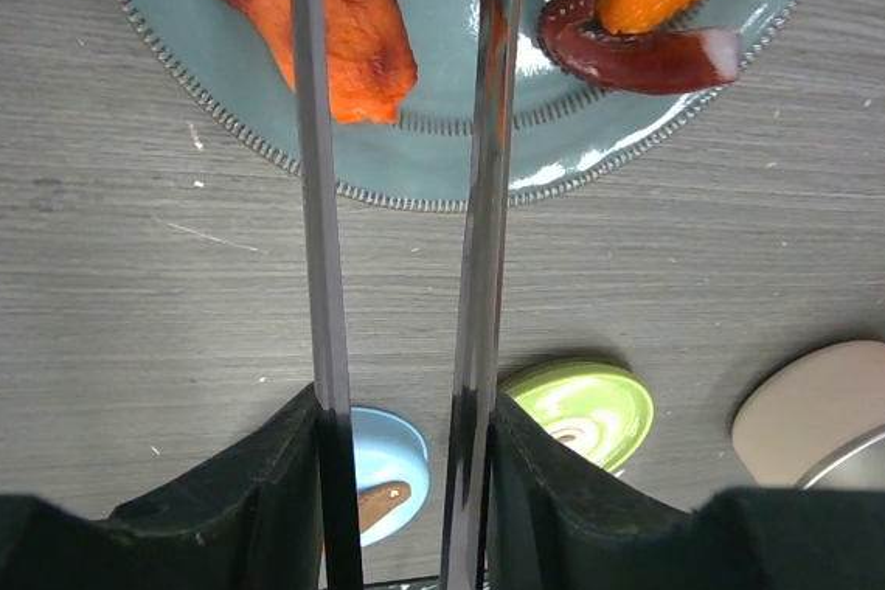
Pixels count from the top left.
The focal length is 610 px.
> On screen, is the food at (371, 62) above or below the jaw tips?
Above.
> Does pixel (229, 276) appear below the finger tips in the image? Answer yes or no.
No.
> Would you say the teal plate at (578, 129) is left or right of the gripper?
Right.
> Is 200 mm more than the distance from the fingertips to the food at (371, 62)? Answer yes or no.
Yes.
